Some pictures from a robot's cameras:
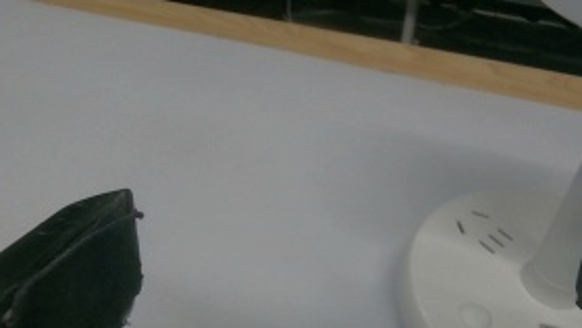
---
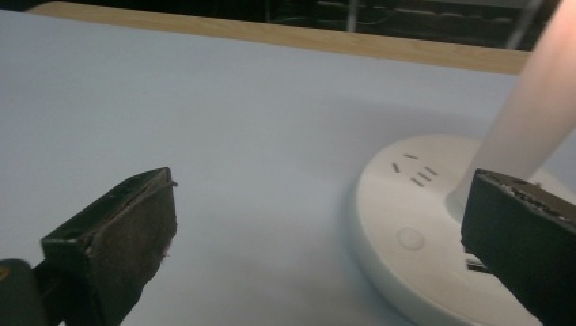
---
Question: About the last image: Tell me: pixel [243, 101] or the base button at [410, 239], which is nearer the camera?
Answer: The base button at [410, 239]

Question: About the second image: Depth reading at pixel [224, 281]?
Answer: 6.4 in

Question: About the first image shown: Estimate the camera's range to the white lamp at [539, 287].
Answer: 6.6 in

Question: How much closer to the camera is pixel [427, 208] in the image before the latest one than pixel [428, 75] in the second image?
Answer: 1.5 in

